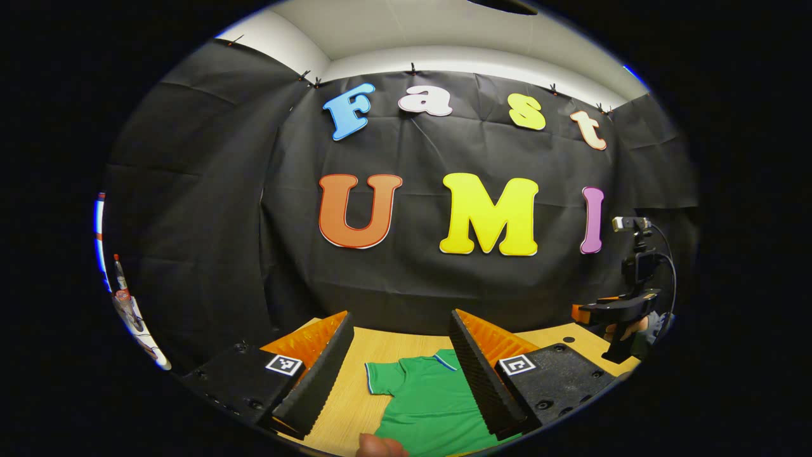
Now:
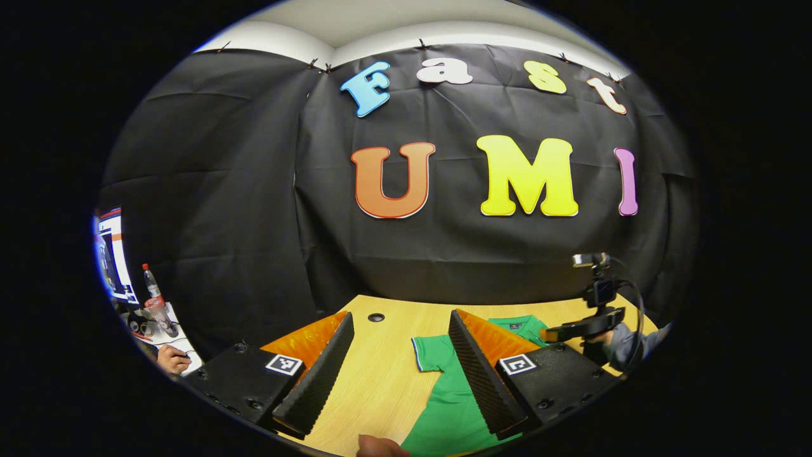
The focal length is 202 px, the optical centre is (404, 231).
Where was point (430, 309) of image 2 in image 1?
[384, 337]
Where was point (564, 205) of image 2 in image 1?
[523, 246]
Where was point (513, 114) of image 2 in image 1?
[485, 151]
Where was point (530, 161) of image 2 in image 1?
[494, 201]
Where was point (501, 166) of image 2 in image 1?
[464, 205]
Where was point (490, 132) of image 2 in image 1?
[458, 170]
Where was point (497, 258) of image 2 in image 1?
[451, 293]
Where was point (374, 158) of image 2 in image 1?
[341, 186]
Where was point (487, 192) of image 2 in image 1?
[447, 229]
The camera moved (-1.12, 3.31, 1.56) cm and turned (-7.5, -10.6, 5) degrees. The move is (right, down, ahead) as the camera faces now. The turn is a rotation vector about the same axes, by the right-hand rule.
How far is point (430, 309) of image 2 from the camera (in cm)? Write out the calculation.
Same point in image 1: (384, 337)
Lens distortion: too large to triangulate
Estimated depth: about 60.7 cm
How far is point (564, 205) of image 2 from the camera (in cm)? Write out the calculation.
Same point in image 1: (523, 246)
Lens distortion: too large to triangulate
Estimated depth: about 50.7 cm
